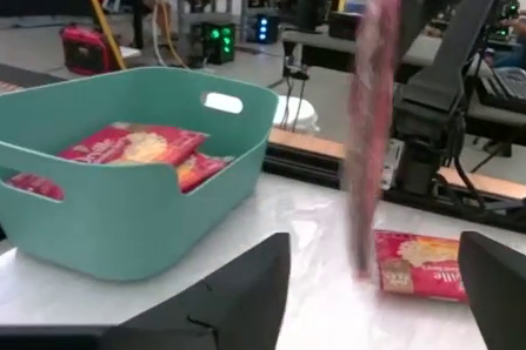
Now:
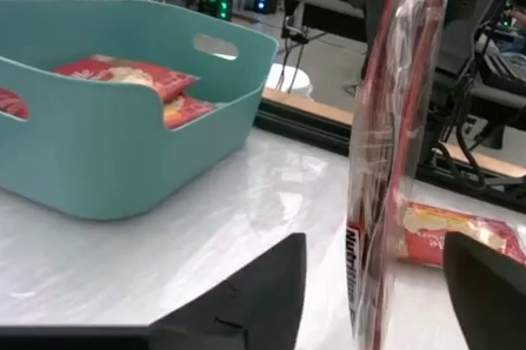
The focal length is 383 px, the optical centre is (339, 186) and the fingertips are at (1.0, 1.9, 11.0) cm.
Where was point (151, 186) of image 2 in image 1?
[172, 245]
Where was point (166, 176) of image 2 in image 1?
[184, 233]
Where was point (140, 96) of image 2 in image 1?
[157, 172]
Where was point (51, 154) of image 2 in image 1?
[82, 228]
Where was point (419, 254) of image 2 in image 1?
[425, 288]
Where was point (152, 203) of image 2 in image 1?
[175, 258]
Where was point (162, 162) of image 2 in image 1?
[180, 223]
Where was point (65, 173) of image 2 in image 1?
[95, 243]
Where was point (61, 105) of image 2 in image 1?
[89, 187]
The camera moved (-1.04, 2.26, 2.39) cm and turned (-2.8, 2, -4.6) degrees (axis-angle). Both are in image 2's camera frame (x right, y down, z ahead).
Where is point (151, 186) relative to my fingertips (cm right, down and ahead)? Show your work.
In image 1: (172, 245)
Lens distortion: small
With the camera's turn undone = (172, 245) rotated by (2.8, -2, 4.6) degrees = (153, 213)
Disparity in y = 213 - 186 = 27 px
Pixels from centre = 213 - 186 = 27 px
Depth = (focal length · move down - pixels from centre · move ahead) / disparity = (383 · 2.26 - 27 · 2.39) / 27 = (865.58 - 64.53) / 27 = 801.05 / 27 = 29.7 cm
Right of the camera ≈ -14.7 cm
Down from the camera ≈ -0.1 cm
From the fingertips = (right, down, depth) - fingertips = (-14.7, -0.1, 29.7) - (1.0, 1.9, 11.0) = (-15.7, -2.0, 18.7) cm
If I closed now, would that point be between the fingertips? no
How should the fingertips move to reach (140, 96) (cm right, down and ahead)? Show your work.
In image 1: (157, 172)
Lens distortion: small
With the camera's turn undone = (157, 172) rotated by (2.8, -2, 4.6) degrees = (142, 137)
Disparity in y = 137 - 96 = 41 px
Pixels from centre = 137 - 186 = -49 px
Depth = (focal length · move down - pixels from centre · move ahead) / disparity = (383 · 2.26 - (-49) · 2.39) / 41 = (865.58 - (-117.11)) / 41 = 982.69 / 41 = 24.0 cm
Right of the camera = (x - centre x) · depth / focal length = (140 - 339) · 24.0 / 383 = -12.5 cm
Down from the camera = (y - centre y) · depth / focal length = (96 - 186) · 24.0 / 383 = -5.6 cm
From the fingertips = (right, down, depth) - fingertips = (-12.5, -5.6, 24.0) - (1.0, 1.9, 11.0) = (-13.5, -7.5, 13.0) cm
If I closed now, would that point be between the fingertips? no
